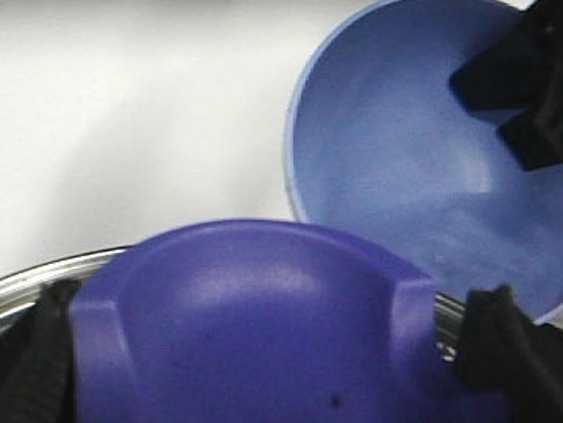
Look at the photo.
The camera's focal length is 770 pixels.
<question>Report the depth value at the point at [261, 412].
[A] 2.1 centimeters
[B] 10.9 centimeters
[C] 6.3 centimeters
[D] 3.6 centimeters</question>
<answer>B</answer>
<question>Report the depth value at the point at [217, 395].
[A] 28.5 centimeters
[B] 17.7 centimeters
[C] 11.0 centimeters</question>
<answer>C</answer>
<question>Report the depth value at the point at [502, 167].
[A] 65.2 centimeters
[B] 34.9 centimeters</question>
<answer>B</answer>
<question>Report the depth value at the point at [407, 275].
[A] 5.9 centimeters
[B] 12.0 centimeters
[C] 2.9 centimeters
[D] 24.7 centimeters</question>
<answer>B</answer>
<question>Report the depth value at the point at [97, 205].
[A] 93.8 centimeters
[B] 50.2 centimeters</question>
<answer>B</answer>
